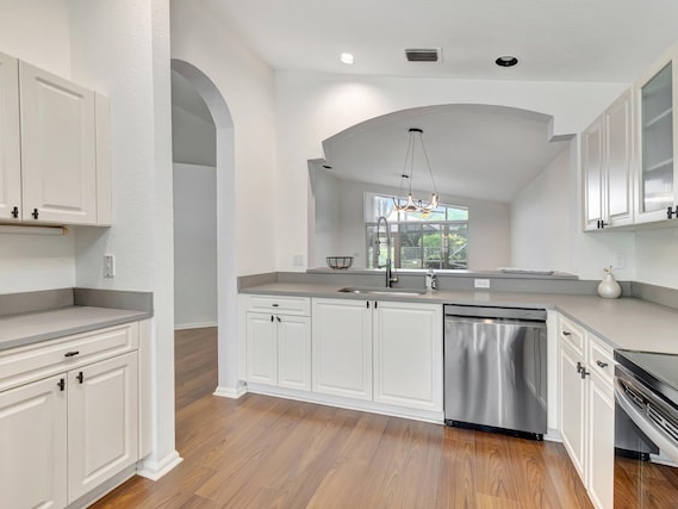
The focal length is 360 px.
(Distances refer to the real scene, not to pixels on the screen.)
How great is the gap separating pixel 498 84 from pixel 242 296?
2734 millimetres

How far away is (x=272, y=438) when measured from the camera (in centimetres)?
236

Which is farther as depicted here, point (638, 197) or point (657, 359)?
point (638, 197)

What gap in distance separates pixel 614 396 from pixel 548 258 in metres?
4.30

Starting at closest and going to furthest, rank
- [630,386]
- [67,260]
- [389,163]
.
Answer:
[630,386] → [67,260] → [389,163]

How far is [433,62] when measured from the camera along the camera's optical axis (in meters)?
2.77

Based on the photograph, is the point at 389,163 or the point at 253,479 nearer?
the point at 253,479

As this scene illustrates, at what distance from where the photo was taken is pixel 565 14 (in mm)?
1967

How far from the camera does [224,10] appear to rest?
2.66m

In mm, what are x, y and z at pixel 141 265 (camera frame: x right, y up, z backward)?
(-1095, -59, -2021)

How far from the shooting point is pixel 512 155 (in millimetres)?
4863

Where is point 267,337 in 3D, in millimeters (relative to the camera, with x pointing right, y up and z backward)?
(-586, -686, -2980)

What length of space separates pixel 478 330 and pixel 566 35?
1.88m

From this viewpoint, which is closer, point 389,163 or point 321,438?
point 321,438

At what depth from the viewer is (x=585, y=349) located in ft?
5.65

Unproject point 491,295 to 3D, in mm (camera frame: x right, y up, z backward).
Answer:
(1146, -304, -2686)

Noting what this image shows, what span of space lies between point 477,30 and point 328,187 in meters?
6.88

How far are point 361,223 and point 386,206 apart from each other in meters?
0.83

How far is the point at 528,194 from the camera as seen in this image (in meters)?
6.60

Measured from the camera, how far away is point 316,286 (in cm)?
319

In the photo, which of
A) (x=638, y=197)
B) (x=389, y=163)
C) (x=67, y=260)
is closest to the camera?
(x=638, y=197)

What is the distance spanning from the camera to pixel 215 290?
18.3 feet

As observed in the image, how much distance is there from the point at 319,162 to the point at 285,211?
595 millimetres
